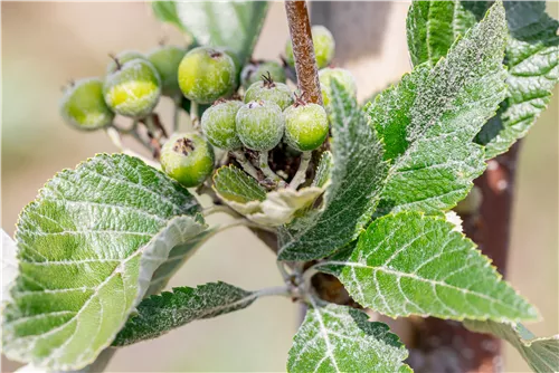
In reality, the unripe fruit located at (133, 88) is 0.5 in wide.
The actual length of the fruit cluster located at (224, 99) is close to 2.5 in.
The distance of the berry stem located at (301, 170) from the fruit cluster located at (224, 99) is about 0.8 in.
